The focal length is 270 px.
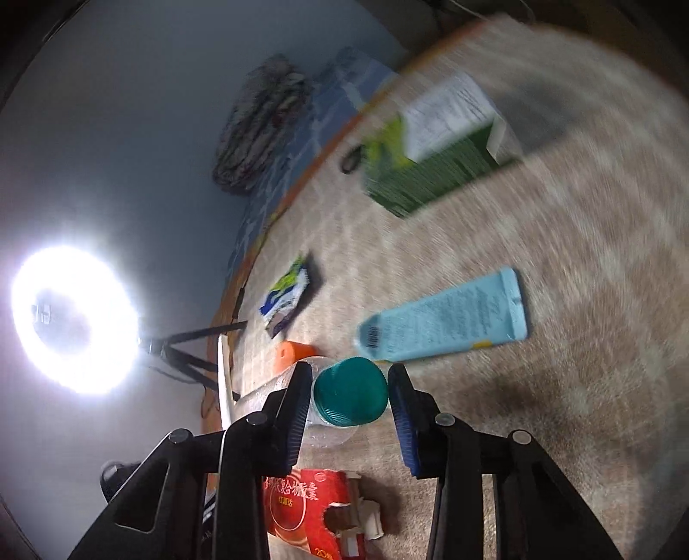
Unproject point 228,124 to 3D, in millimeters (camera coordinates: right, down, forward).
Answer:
(-573, -845, 981)

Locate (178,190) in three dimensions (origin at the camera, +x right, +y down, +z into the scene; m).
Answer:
(-0.882, -0.567, 1.093)

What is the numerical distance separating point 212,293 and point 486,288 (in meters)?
1.097

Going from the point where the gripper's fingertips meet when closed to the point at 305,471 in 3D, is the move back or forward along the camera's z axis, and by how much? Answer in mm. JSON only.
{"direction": "forward", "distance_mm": 29}

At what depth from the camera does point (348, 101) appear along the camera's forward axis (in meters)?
0.479

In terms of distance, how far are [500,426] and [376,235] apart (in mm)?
169

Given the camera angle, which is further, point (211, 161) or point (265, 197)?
point (211, 161)

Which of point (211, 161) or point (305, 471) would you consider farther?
point (211, 161)

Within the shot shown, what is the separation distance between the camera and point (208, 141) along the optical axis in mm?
1248

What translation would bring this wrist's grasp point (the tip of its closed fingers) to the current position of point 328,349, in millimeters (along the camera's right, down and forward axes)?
(-17, 7, 94)

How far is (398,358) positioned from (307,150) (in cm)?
63.6

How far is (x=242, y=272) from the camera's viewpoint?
2.111 ft

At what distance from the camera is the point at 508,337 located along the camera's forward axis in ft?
0.355

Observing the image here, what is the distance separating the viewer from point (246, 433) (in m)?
0.068

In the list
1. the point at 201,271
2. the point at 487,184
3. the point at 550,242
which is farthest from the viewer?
the point at 201,271

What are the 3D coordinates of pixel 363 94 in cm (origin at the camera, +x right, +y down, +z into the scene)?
(3.4, -41.6, 42.1)

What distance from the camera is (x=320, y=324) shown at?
0.245 meters

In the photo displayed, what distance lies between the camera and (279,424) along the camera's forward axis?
0.075 m

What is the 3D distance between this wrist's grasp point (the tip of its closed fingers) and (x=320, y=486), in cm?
8.9

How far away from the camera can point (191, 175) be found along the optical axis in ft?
3.877

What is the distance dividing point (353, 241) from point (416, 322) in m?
0.119

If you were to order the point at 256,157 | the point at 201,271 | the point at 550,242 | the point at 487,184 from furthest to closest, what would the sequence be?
the point at 256,157 → the point at 201,271 → the point at 487,184 → the point at 550,242

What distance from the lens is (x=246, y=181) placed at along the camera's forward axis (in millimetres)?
1260

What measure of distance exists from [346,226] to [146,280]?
39.26 inches

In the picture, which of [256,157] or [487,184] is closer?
[487,184]

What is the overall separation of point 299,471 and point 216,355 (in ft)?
2.127

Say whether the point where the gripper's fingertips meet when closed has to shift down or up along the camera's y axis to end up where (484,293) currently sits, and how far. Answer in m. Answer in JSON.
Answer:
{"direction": "up", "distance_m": 0.039}
